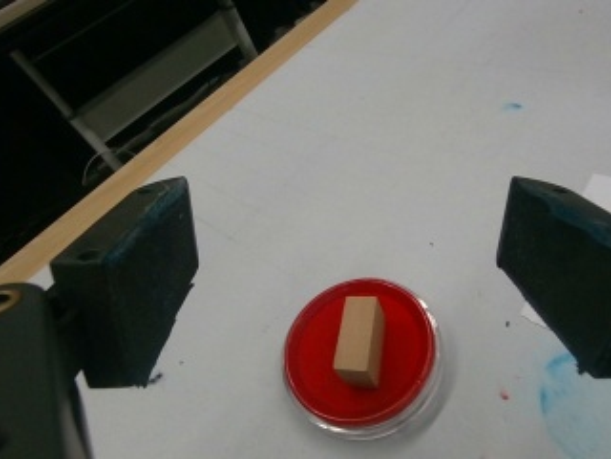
Prompt: From where the camera sits, does the point at (539,215) lie nearer than the point at (149,425)? Write 1 for yes and 0 for no.
Response: 1

Prompt: depth of the point at (440,331)
[cm]
Response: Estimated at 19.7 centimeters.

Prompt: Next: the point at (304,297) or the point at (119,297), which is closer to the camera?
Response: The point at (119,297).

Prompt: How distant is the point at (149,425) from the point at (440,331) in cm?
Response: approx 16.5 centimeters

Prompt: How far does the point at (550,161) lie from the point of view of this shot in cm?
Response: About 24.7 centimeters.

Prompt: Depth reading at the point at (130,58) in cm?
Response: Approximately 158.8 centimeters.

Prompt: If you measured straight from the point at (550,161) to the point at (119,297) with a ruler, what would you get in cm?
Response: About 25.9 centimeters, straight-line.

